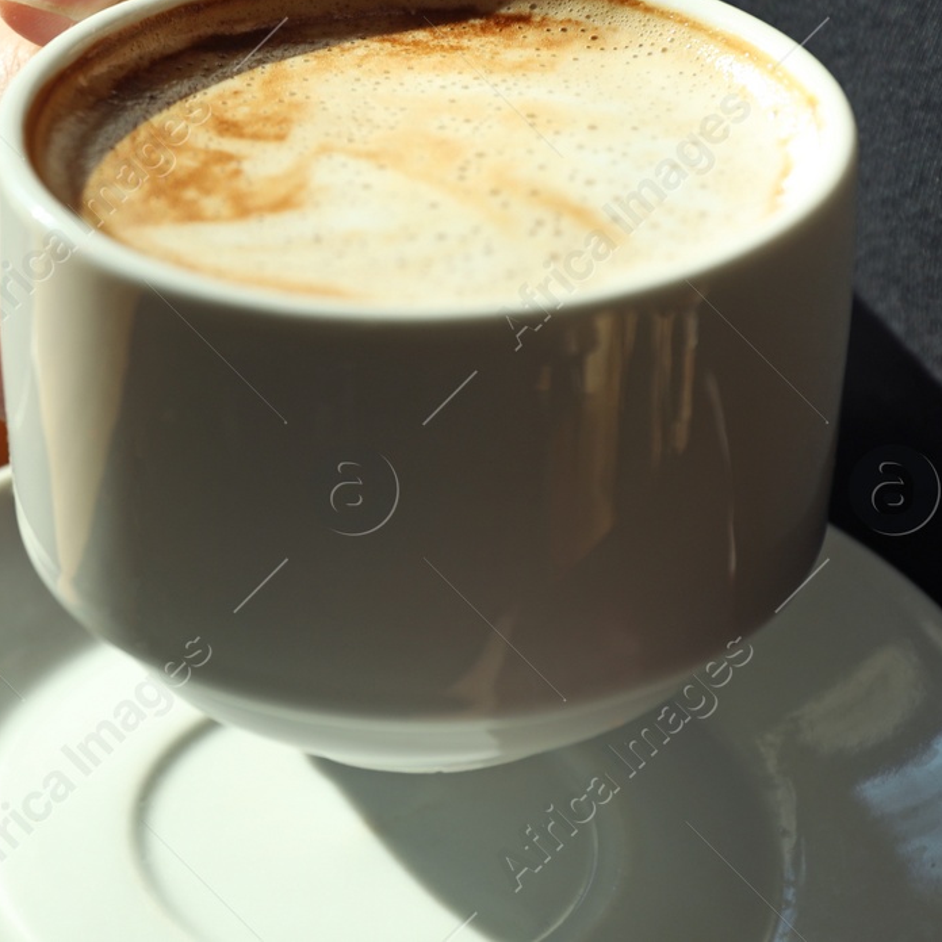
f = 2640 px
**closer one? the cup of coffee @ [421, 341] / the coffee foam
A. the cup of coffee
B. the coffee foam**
A

